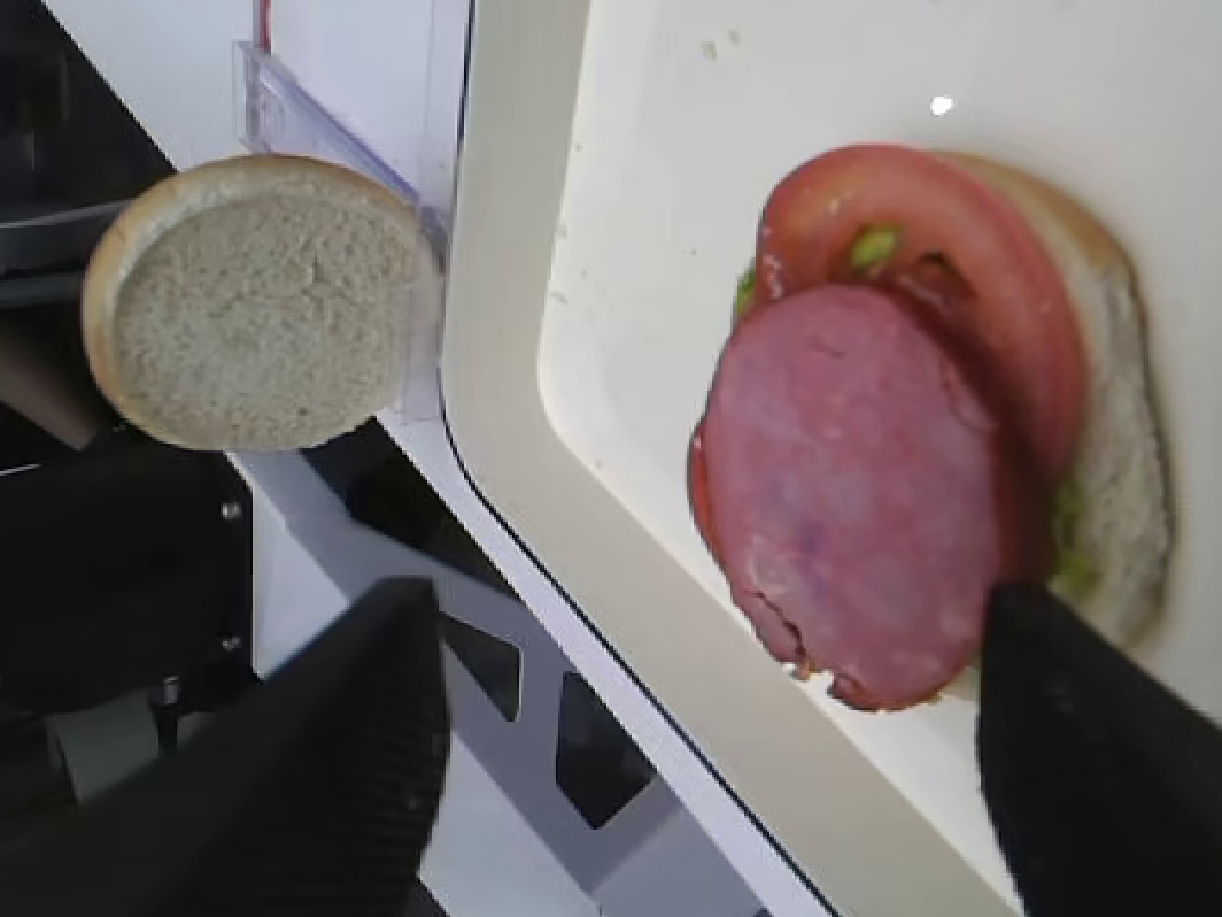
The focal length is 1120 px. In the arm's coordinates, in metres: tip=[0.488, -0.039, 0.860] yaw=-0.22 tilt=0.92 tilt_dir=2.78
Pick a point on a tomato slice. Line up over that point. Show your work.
Tomato slice: at (965, 258)
Spot straight below the gripper: (1020, 539)
Gap right in the picture ≈ -0.016 m
Gap up in the picture ≈ 0.035 m
Picture right, in the arm's axes = (cos(yaw), sin(yaw)) = (cos(-0.22), sin(-0.22)) = (0.976, -0.218)
Picture up, in the arm's axes = (-sin(yaw), cos(yaw)) = (0.218, 0.976)
Move = gap right · picture right + gap up · picture up = -0.016 · (0.976, -0.218) + 0.035 · (0.218, 0.976) = (-0.008, 0.038) m
New position = tip + move = (0.488, -0.039) + (-0.008, 0.038) = (0.480, -0.001) m
Distance to move = √((-0.008)² + 0.038²) = 0.039 m
Lined up before the move (within 0.02 m)? 0.039 ≥ 0.02, so no
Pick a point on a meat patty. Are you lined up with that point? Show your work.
Meat patty: at (862, 483)
Spot straight below the gripper: (1020, 539)
Gap right in the picture ≈ -0.022 m
Gap up in the picture ≈ 0.003 m
Picture right, in the arm's axes = (cos(yaw), sin(yaw)) = (cos(-0.22), sin(-0.22)) = (0.976, -0.218)
Picture up, in the arm's axes = (-sin(yaw), cos(yaw)) = (0.218, 0.976)
Move = gap right · picture right + gap up · picture up = -0.022 · (0.976, -0.218) + 0.003 · (0.218, 0.976) = (-0.021, 0.008) m
New position = tip + move = (0.488, -0.039) + (-0.021, 0.008) = (0.467, -0.031) m
Distance to move = √((-0.021)² + 0.008²) = 0.022 m
Lined up (within 0.02 m)? 0.022 ≥ 0.02, so no
